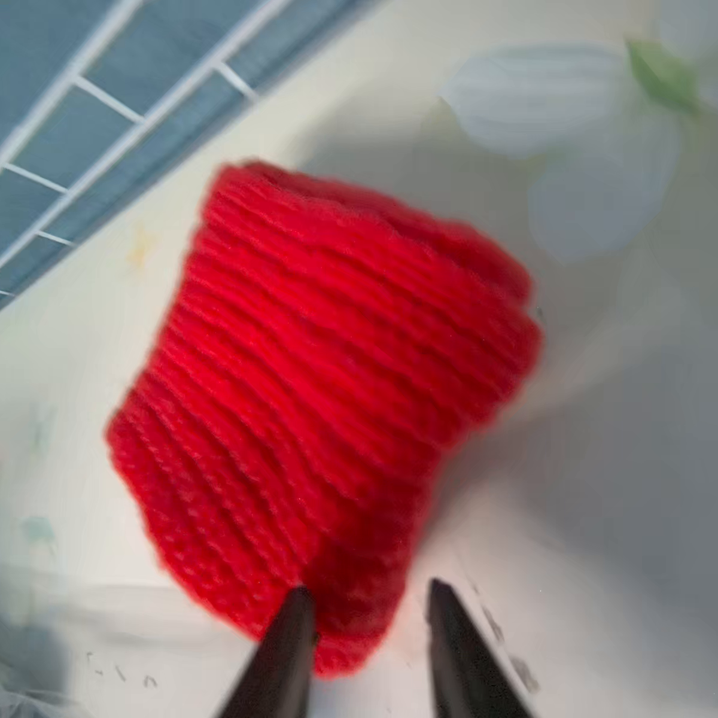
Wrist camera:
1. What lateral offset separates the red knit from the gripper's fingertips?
left: 0.1 in
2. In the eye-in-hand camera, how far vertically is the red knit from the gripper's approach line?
up: 1.9 in
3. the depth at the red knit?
4.0 in
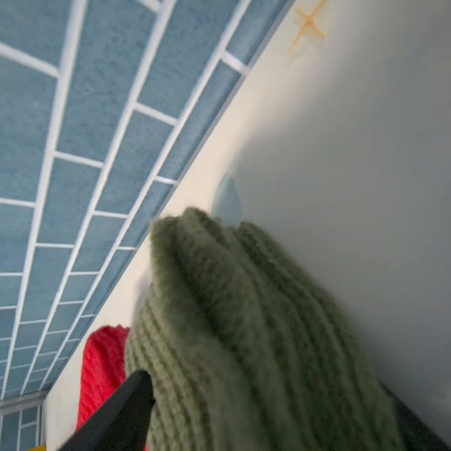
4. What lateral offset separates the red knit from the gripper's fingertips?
left: 3.9 in
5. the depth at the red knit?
7.1 in
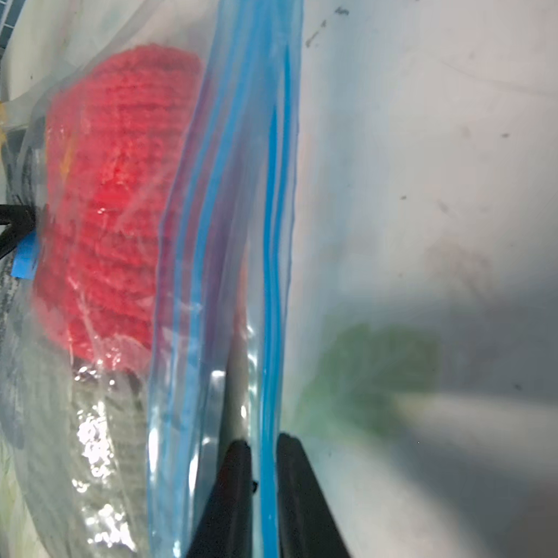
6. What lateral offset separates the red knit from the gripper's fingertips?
left: 2.0 in
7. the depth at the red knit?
5.5 in
